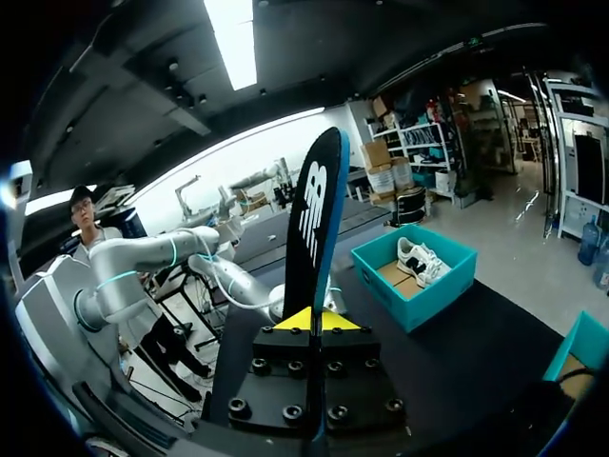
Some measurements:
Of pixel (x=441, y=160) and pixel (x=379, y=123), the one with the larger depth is pixel (x=379, y=123).
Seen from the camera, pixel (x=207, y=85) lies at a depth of 2.39 m.
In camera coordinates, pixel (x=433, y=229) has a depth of 2.38 m.
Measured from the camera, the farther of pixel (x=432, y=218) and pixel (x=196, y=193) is pixel (x=196, y=193).
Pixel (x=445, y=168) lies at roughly 2.81 m from the camera.
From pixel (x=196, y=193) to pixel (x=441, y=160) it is 5.20 m.
